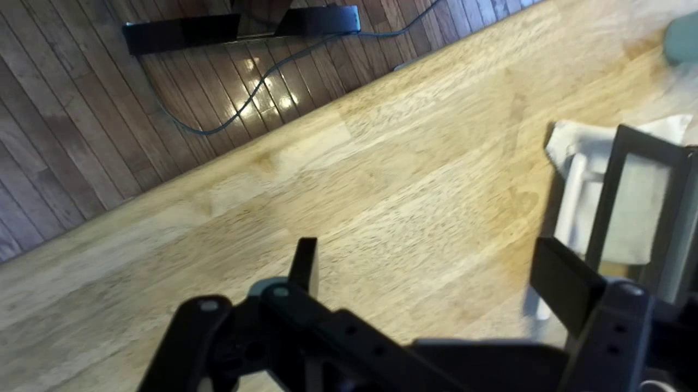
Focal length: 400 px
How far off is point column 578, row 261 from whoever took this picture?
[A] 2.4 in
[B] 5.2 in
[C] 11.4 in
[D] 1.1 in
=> [B] 5.2 in
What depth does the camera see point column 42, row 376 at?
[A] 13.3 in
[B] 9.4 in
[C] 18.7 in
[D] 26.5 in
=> [A] 13.3 in
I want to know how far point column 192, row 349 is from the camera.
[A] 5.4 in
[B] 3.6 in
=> [B] 3.6 in
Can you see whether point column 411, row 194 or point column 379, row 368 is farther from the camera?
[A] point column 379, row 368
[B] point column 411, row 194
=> [B] point column 411, row 194
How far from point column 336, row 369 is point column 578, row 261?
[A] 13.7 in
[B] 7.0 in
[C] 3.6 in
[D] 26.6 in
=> [C] 3.6 in
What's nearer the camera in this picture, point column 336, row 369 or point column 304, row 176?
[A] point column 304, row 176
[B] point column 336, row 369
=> [B] point column 336, row 369
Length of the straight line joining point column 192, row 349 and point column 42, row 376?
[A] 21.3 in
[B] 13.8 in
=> [B] 13.8 in
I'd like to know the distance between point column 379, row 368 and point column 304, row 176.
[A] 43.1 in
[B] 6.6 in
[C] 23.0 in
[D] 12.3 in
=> [D] 12.3 in
